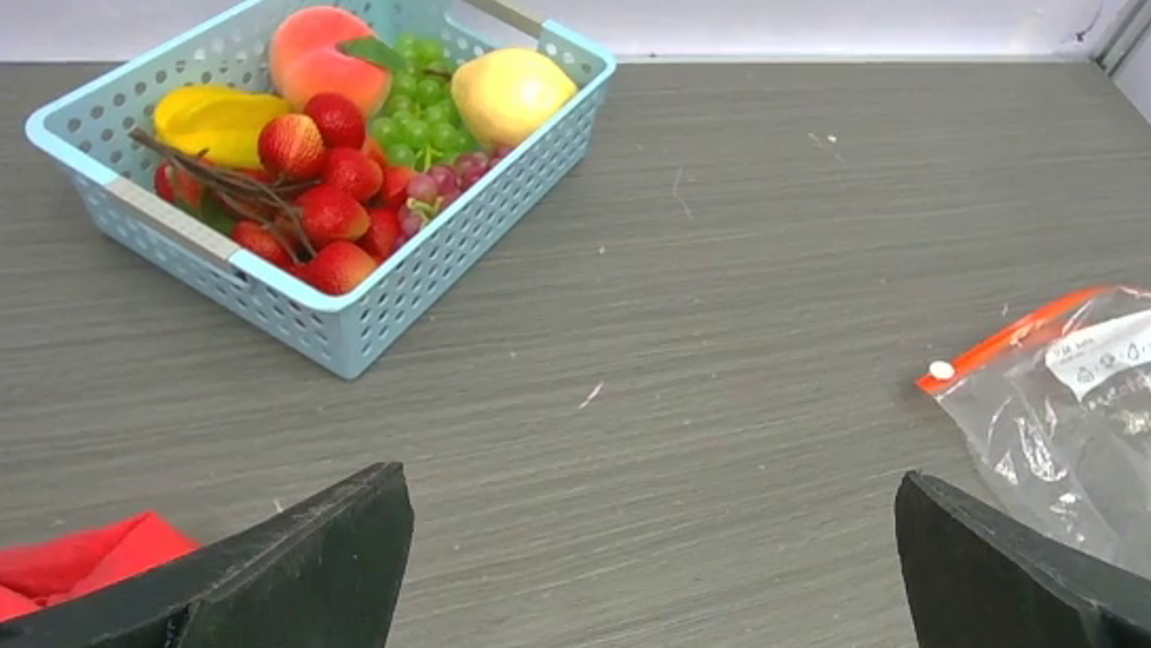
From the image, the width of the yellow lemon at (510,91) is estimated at 2.9 inches.
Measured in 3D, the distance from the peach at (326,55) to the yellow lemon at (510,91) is 4.6 inches.
